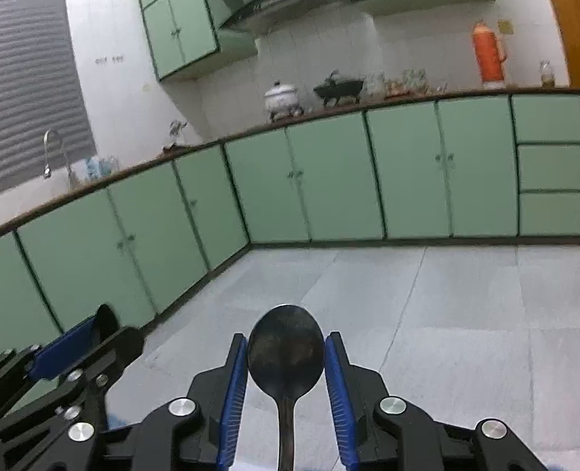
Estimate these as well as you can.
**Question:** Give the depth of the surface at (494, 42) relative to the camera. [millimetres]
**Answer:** 1198 millimetres, roughly.

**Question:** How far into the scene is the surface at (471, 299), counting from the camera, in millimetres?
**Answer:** It's roughly 1194 millimetres from the lens.

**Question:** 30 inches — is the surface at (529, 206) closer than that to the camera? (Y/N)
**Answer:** N

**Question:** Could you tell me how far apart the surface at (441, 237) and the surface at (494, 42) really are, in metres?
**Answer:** I'd say 1.059 metres.

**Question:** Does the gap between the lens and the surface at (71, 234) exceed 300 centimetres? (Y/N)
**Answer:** N

